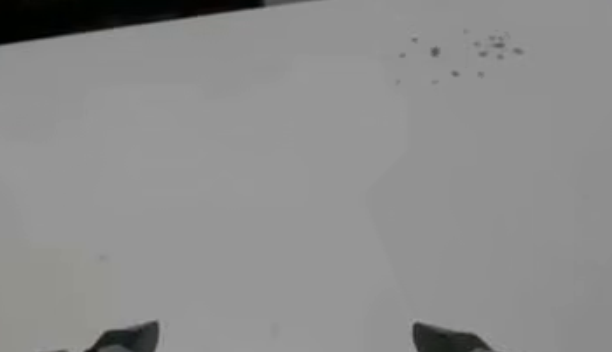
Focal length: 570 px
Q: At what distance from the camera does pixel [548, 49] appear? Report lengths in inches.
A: Roughly 20.2 inches from the viewpoint.
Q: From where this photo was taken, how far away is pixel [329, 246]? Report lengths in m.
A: Estimated at 0.365 meters.
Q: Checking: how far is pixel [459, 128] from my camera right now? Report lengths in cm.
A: 44.3 centimeters from the camera.
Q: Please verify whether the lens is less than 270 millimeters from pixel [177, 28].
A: no
